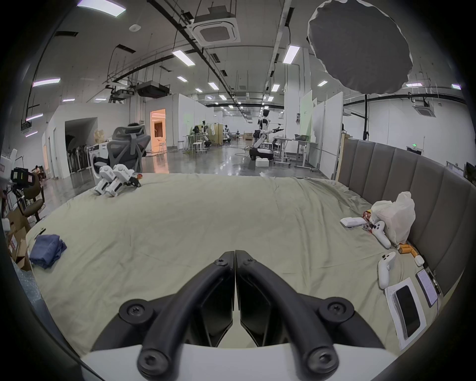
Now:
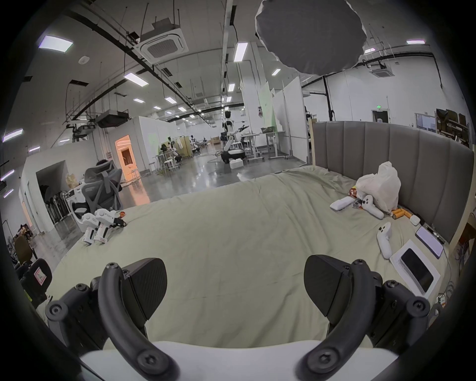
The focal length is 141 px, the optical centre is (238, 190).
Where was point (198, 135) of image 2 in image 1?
[232, 127]
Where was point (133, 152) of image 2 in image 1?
[166, 127]
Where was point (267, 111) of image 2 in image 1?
[305, 120]
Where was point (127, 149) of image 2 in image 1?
[160, 123]
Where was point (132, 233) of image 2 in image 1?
[143, 194]
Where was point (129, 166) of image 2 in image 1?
[158, 138]
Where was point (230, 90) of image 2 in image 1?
[273, 90]
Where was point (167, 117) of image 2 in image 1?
[206, 101]
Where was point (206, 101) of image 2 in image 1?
[248, 95]
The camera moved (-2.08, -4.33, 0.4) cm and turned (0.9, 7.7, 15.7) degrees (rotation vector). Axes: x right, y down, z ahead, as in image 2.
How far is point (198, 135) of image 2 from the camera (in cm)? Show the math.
Same point in image 1: (232, 127)
Lens distortion: small
With the camera's turn undone = (232, 127) rotated by (-0.9, -7.7, -15.7) degrees = (196, 135)
Shift in x = 196 - 198 = -2 px, too small to triangulate
Estimated depth ≈ 651.3 cm
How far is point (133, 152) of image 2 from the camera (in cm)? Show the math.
Same point in image 1: (166, 127)
Lens distortion: too large to triangulate
Estimated depth ≈ 536.8 cm
